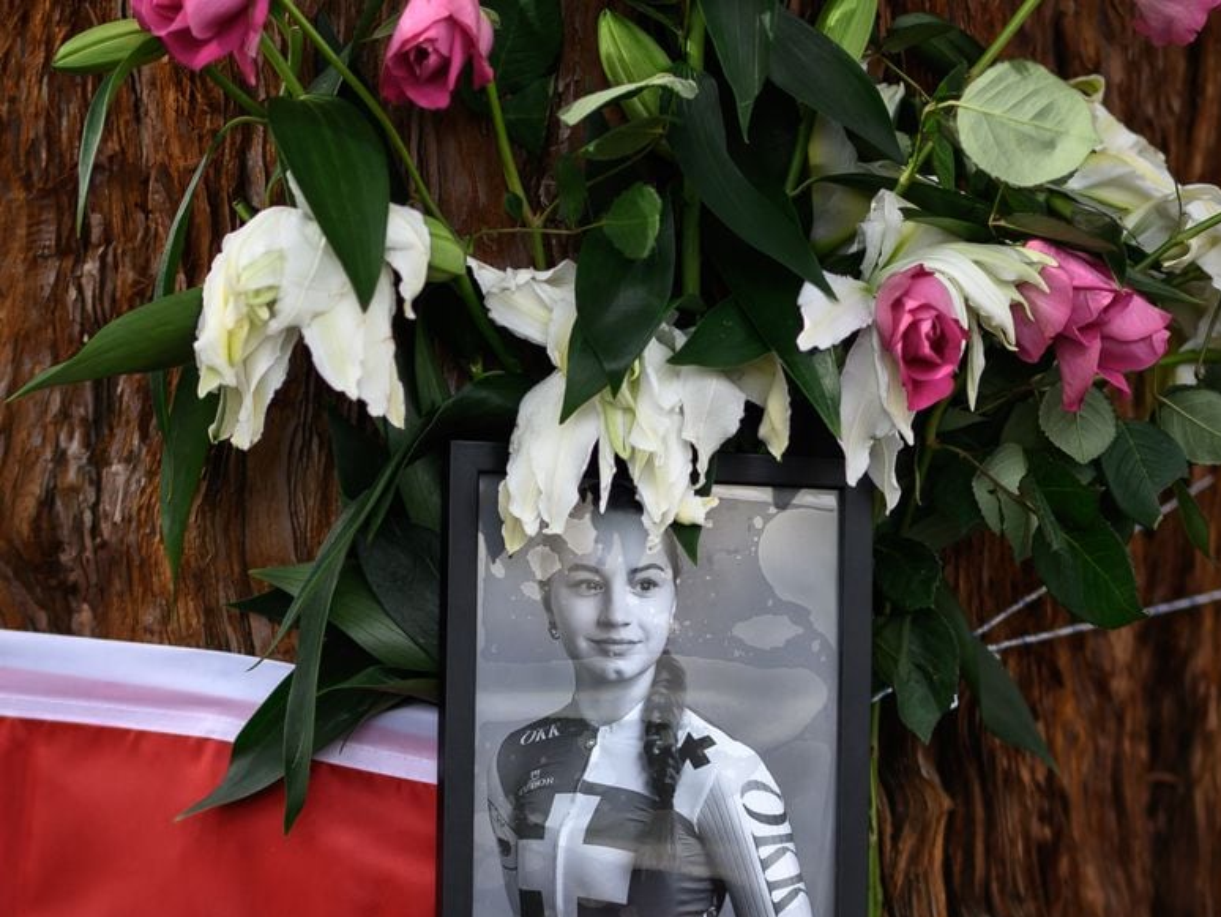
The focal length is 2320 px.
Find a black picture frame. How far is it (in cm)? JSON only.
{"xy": [819, 737], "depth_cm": 99.4}
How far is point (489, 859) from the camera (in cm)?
97.9
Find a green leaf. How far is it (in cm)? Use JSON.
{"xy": [305, 692], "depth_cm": 95.8}
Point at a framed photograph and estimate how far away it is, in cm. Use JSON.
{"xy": [657, 752], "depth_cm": 98.3}
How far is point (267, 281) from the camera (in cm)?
89.6
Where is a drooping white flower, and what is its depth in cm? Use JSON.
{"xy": [868, 355], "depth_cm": 93.2}
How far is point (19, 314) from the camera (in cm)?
107.2
